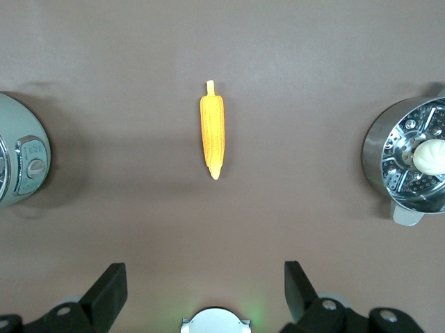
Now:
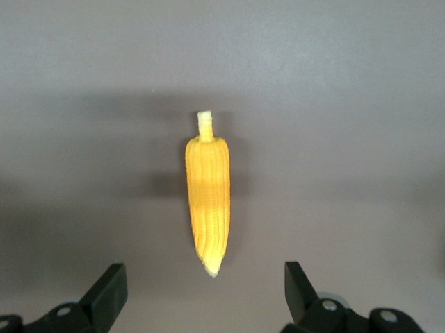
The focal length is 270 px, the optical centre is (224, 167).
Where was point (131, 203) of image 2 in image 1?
[167, 137]
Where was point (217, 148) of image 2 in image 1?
[217, 100]
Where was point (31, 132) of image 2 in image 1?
[114, 95]
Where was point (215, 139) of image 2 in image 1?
[216, 95]
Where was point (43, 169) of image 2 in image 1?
[118, 118]
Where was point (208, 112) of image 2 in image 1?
[212, 80]
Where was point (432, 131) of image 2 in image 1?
[334, 91]
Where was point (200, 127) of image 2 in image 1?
[208, 88]
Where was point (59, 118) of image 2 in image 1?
[130, 88]
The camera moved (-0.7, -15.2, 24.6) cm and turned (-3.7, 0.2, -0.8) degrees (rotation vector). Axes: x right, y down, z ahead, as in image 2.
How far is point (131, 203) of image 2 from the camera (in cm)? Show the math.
Same point in image 1: (167, 137)
Lens distortion: small
Corrected for the turn = (167, 137) rotated by (3.7, -0.2, 0.8) degrees = (166, 118)
Parallax in y = 118 - 203 = -85 px
Pixels from centre = 118 - 167 = -49 px
Depth = (focal length * move down - pixels from centre * move ahead) / parallax = (270 * (-15.2) - (-49) * 24.6) / (-85) = (-4104 - (-1205.4)) / (-85) = -2898.6 / (-85) = 34.1 cm
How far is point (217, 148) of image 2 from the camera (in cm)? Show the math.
Same point in image 1: (217, 100)
Lens distortion: small
Corrected for the turn = (217, 100) rotated by (3.7, -0.2, 0.8) degrees = (217, 81)
Parallax in y = 81 - 148 = -67 px
Pixels from centre = 81 - 167 = -86 px
Depth = (focal length * move down - pixels from centre * move ahead) / parallax = (270 * (-15.2) - (-86) * 24.6) / (-67) = (-4104 - (-2115.6)) / (-67) = -1988.4 / (-67) = 29.7 cm
